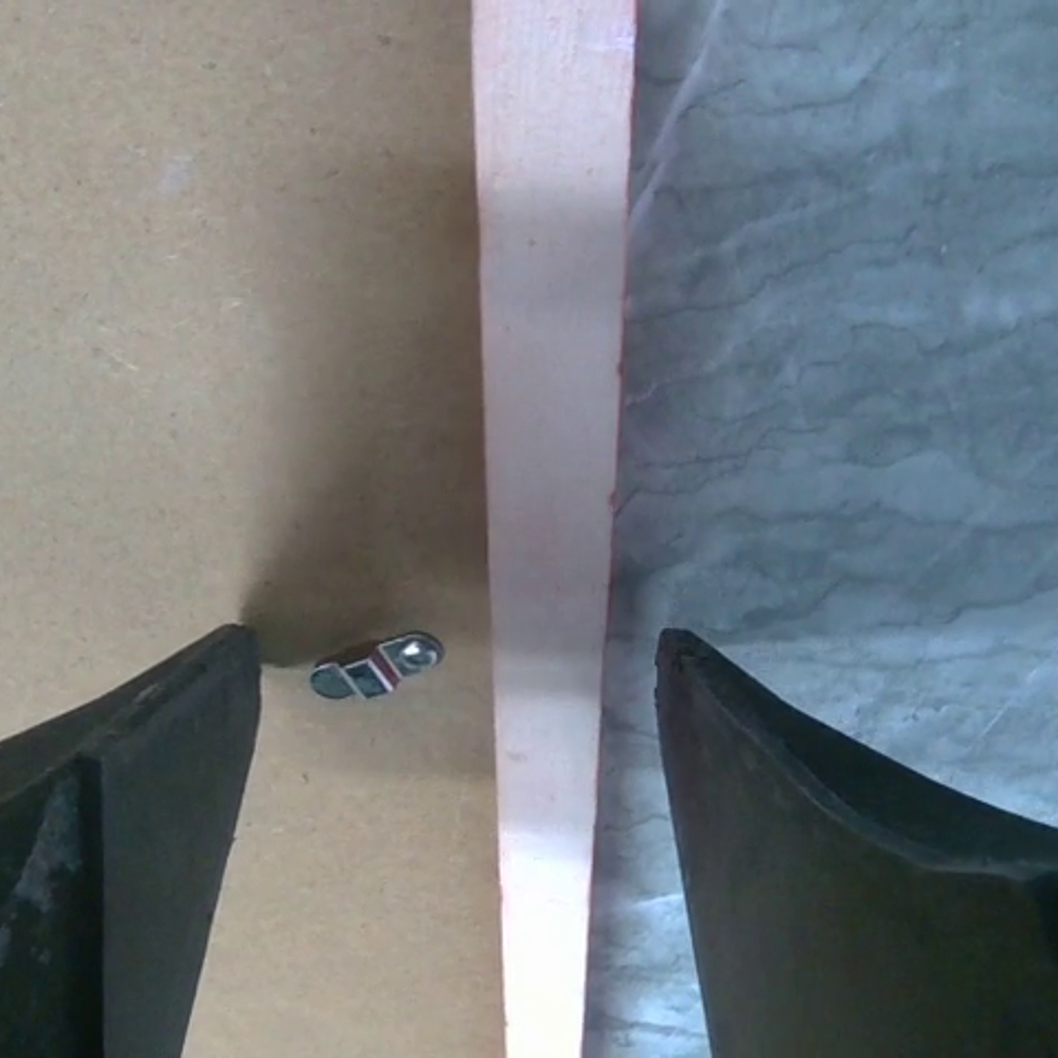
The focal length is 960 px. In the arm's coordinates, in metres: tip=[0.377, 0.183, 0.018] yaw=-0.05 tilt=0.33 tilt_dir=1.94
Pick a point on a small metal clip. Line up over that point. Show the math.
Small metal clip: pixel (358, 673)
Where the gripper would land: (459, 620)
Error right in the image ≈ -0.017 m
Error up in the image ≈ -0.011 m
Image right, in the arm's axes = (cos(yaw), sin(yaw)) = (cos(-0.05), sin(-0.05)) = (0.999, -0.050)
Image up, in the arm's axes = (-sin(yaw), cos(yaw)) = (0.050, 0.999)
Move = error right · image right + error up · image up = -0.017 · (0.999, -0.050) + (-0.011) · (0.050, 0.999) = (-0.018, -0.010) m
New position = tip + move = (0.377, 0.183) + (-0.018, -0.010) = (0.359, 0.173) m
Distance to move = √((-0.018)² + (-0.010)²) = 0.021 m
Lined up before the move (within 0.02 m)? 0.021 ≥ 0.02, so no
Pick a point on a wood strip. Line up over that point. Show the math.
Wood strip: pixel (552, 49)
Where the gripper would land: (459, 620)
Error right in the image ≈ 0.013 m
Error up in the image ≈ 0.085 m
Image right, in the arm's axes = (cos(yaw), sin(yaw)) = (cos(-0.05), sin(-0.05)) = (0.999, -0.050)
Image up, in the arm's axes = (-sin(yaw), cos(yaw)) = (0.050, 0.999)
Move = error right · image right + error up · image up = 0.013 · (0.999, -0.050) + 0.085 · (0.050, 0.999) = (0.017, 0.084) m
New position = tip + move = (0.377, 0.183) + (0.017, 0.084) = (0.394, 0.267) m
Distance to move = √(0.017² + 0.084²) = 0.086 m
Lined up before the move (within 0.02 m)? 0.086 ≥ 0.02, so no
